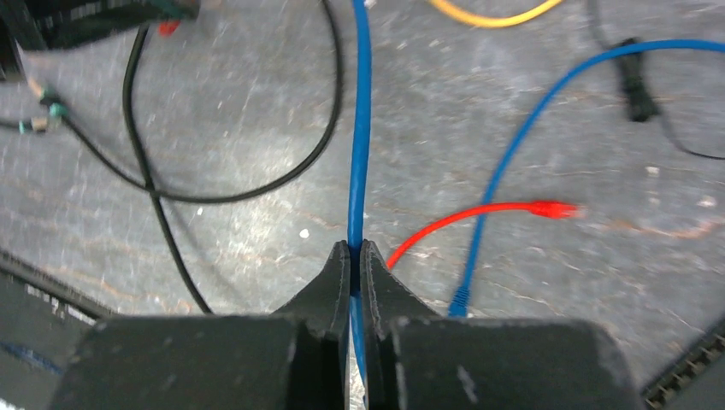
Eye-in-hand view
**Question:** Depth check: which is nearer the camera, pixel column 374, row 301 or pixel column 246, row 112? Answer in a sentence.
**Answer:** Pixel column 374, row 301 is nearer.

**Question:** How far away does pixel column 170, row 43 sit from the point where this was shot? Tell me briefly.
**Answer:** Depth: 32.7 cm.

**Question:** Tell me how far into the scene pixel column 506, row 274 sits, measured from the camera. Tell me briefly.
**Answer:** Estimated at 30.7 cm.

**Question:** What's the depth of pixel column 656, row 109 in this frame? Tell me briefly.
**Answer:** 28.0 cm, roughly.

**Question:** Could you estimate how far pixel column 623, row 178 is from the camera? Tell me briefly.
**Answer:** Estimated at 29.4 cm.

